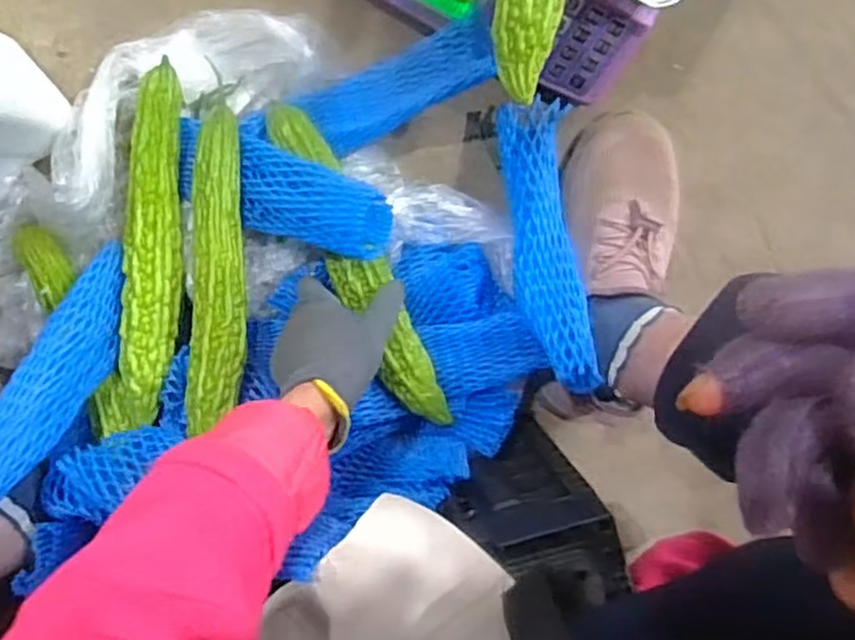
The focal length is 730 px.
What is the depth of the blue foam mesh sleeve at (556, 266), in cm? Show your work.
Edges: (519, 105), (567, 390)
True size ≈ 22.5 cm
Size in the image = √((567 - 519)² + (390 - 105)²) = 289 px
Distance from the camera = focal length × true size / size in the image = 730 × 22.5 / 289 = 56.8 cm
